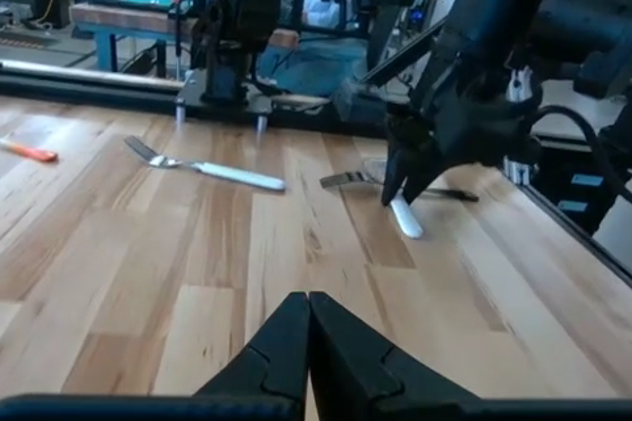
The white handle @ (411, 227) stays put; if you carried the long handle @ (36, 154) there, would you move it right or left across the image?
Answer:
right
To drag the white handle @ (411, 227) across to the long handle @ (36, 154), does it go up or down in the image?
Answer:
up
